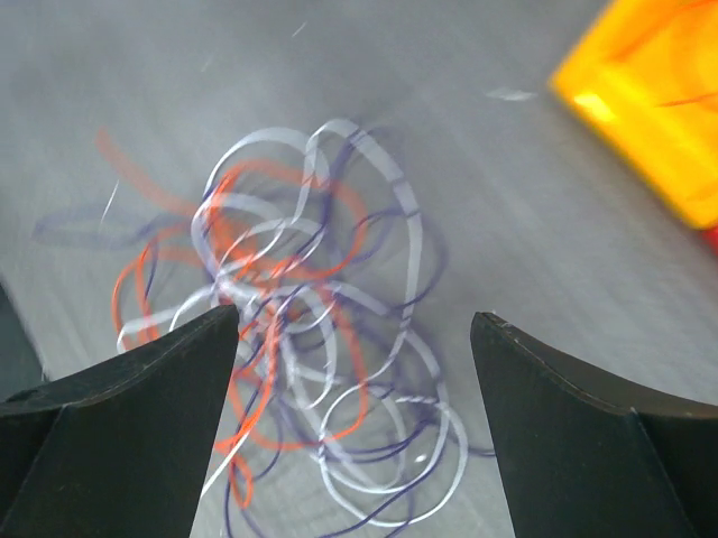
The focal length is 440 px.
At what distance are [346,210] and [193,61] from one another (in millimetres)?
168

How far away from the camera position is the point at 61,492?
64 mm

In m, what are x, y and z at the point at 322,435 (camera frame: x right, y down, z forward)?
(-0.024, 0.105, 0.274)

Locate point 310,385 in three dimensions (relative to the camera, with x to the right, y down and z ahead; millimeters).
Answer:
(-32, 74, 280)

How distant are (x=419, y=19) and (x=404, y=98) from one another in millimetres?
60

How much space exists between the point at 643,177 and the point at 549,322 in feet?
0.35

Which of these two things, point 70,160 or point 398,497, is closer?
point 398,497

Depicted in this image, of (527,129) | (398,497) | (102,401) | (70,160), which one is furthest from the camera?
(70,160)

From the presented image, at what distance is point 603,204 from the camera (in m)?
0.27

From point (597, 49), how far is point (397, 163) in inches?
5.04

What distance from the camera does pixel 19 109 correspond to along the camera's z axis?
343 mm

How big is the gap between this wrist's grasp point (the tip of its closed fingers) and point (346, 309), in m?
0.13

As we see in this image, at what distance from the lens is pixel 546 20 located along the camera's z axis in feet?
0.96

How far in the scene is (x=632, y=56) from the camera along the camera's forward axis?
0.28 meters

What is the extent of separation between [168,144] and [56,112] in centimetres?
10.2

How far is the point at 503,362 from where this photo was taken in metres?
0.12

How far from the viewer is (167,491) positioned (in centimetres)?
9.6

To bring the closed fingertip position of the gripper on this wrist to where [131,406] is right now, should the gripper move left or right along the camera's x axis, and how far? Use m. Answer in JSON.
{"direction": "left", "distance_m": 0.040}

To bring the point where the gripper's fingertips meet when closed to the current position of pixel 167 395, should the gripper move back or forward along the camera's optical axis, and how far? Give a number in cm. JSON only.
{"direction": "back", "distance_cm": 5.4}

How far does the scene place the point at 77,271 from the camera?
1.035 ft

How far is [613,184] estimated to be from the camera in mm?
271

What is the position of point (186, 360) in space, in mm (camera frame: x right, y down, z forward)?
(-42, 22, 106)

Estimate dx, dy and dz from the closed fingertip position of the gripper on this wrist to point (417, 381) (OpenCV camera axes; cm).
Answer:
(3.8, 5.2, 12.1)

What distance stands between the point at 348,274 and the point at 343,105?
0.388ft

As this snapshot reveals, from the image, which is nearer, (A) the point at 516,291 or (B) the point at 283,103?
(A) the point at 516,291

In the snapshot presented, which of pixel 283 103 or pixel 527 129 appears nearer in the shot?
pixel 527 129

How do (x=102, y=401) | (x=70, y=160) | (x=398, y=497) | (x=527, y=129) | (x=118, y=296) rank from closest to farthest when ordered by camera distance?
1. (x=102, y=401)
2. (x=398, y=497)
3. (x=527, y=129)
4. (x=118, y=296)
5. (x=70, y=160)
